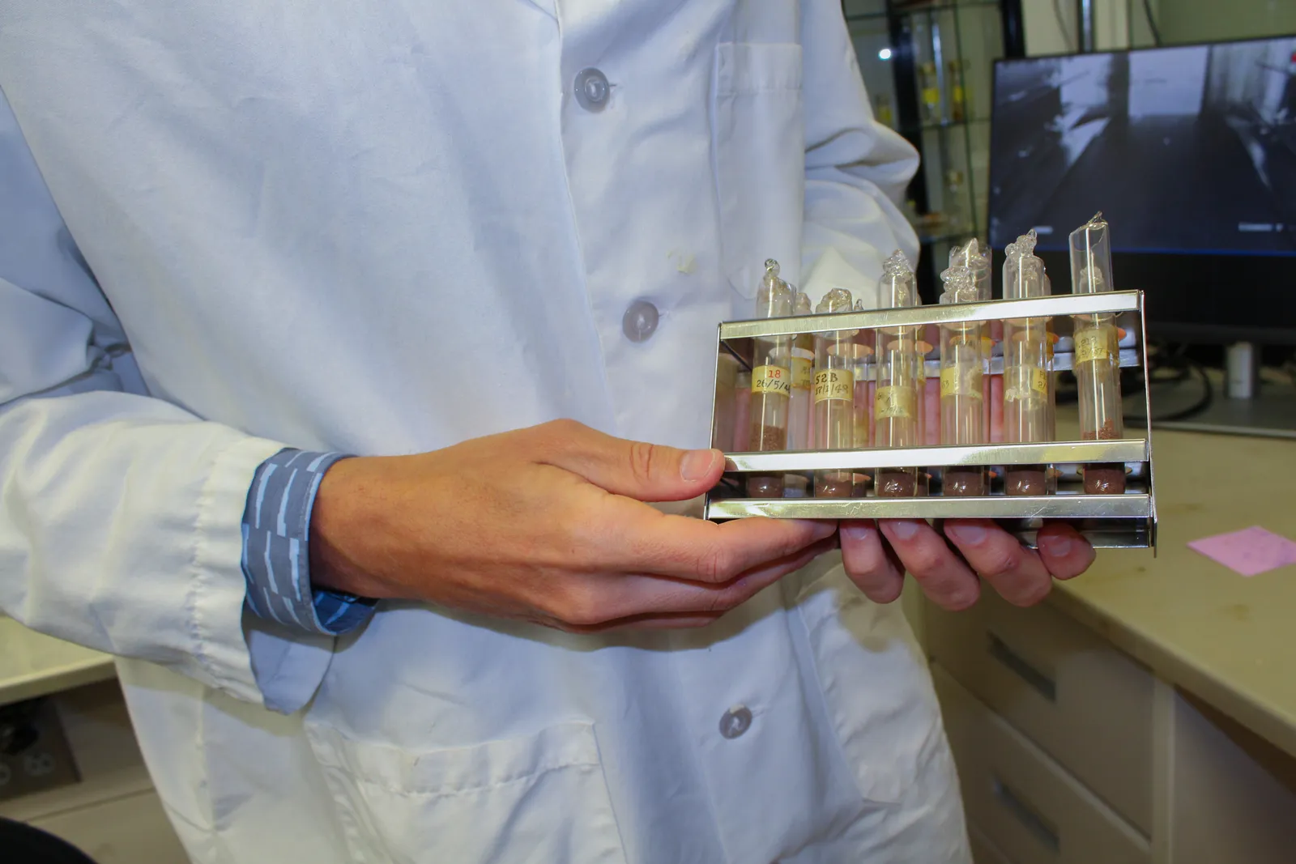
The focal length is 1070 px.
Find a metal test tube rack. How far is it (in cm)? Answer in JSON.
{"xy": [1004, 509], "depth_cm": 40.7}
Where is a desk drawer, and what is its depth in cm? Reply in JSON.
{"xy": [1056, 692], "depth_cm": 80.4}
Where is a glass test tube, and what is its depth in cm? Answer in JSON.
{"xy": [1097, 354], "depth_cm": 44.7}
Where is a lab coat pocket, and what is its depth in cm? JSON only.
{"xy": [758, 159], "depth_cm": 57.1}
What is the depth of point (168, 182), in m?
0.473
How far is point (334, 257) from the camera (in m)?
0.489
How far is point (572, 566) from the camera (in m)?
0.429
